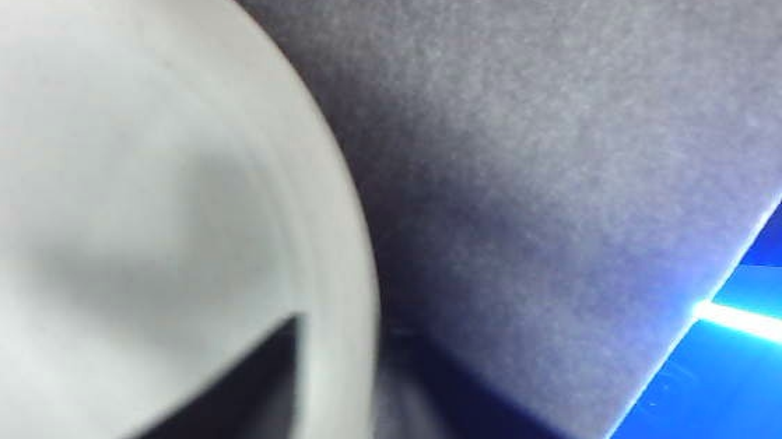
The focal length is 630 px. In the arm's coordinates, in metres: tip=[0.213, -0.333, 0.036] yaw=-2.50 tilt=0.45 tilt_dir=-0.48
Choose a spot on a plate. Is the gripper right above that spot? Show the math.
Plate: at (69, 148)
Going straight down, the gripper lands at: (352, 328)
Offset right in the picture ≈ -0.067 m
Offset up in the picture ≈ 0.042 m
Picture right, in the arm's axes = (cos(yaw), sin(yaw)) = (cos(-2.50), sin(-2.50)) = (-0.801, -0.598)
Picture up, in the arm's axes = (-sin(yaw), cos(yaw)) = (0.598, -0.801)
Move = offset right × picture right + offset up × picture up = -0.067 × (-0.801, -0.598) + 0.042 × (0.598, -0.801) = (0.079, 0.006) m
New position = tip + move = (0.213, -0.333) + (0.079, 0.006) = (0.292, -0.327) m
Length of the move = √(0.079² + 0.006²) = 0.079 m
Lined up (within 0.02 m)? 0.079 ≥ 0.02, so no
